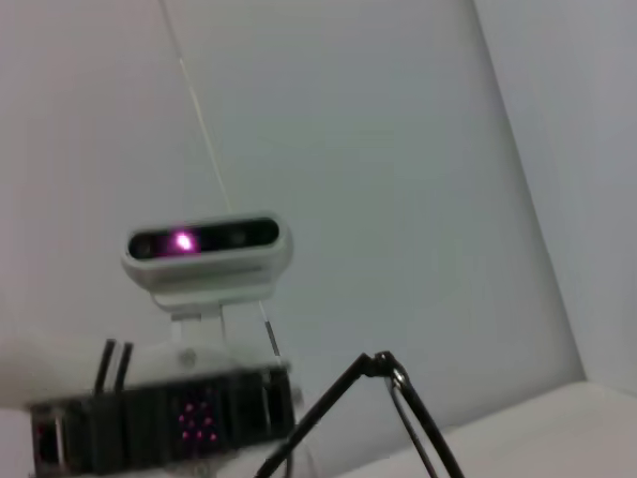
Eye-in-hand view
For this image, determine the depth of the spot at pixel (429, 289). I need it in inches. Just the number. 34.3
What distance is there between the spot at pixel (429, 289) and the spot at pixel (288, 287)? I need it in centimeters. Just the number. 19.5
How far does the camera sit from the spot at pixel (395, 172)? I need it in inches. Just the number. 33.4
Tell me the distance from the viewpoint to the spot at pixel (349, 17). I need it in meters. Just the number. 0.816
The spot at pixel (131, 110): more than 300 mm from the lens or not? yes
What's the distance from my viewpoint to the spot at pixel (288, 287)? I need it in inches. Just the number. 32.2
